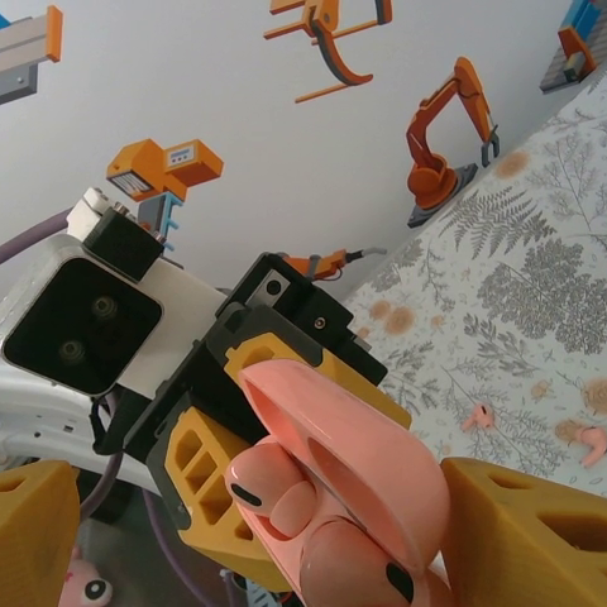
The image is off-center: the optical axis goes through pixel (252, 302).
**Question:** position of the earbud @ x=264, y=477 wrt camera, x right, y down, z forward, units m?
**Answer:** [0.003, 0.038, 0.108]

